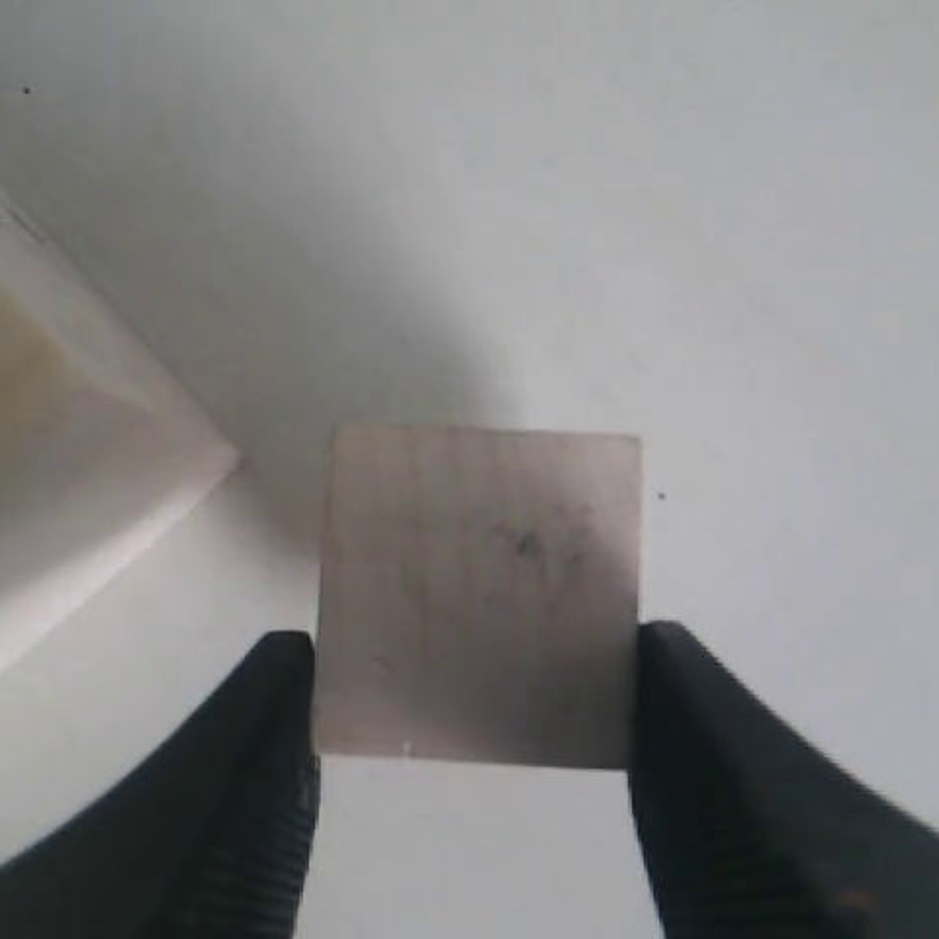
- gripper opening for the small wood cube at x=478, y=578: 36 mm
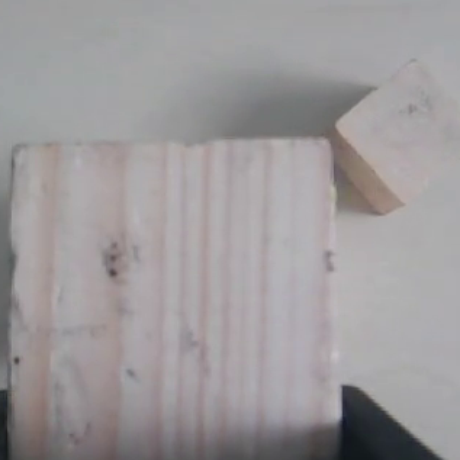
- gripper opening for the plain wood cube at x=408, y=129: 47 mm
